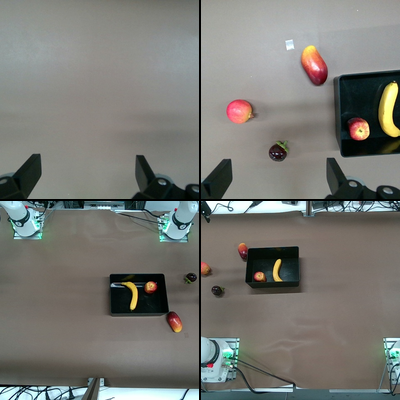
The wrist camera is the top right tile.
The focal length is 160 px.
Input: Would a move to the left bring the gripper in line with the apple @ (358, 129)? Write 1 for yes and 0 for no.
Output: 0
Input: Would a move to the left bring the gripper in line with the box @ (337, 112)? Write 1 for yes and 0 for no.
Output: 0
Input: Horizontal and vertical move so the jaws point at the small pale square marker @ (289, 44) in millimetres?
Output: Right by 9 millimeters, up by 211 millimeters.
Input: How far should the end effector advance along its axis to be level with the small pale square marker @ (289, 44) in millimetres?
Output: Approximately 363 millimeters.
Input: camera to the apple @ (358, 129) distance pls
[millimetres]
Output: Approximately 487 millimeters.
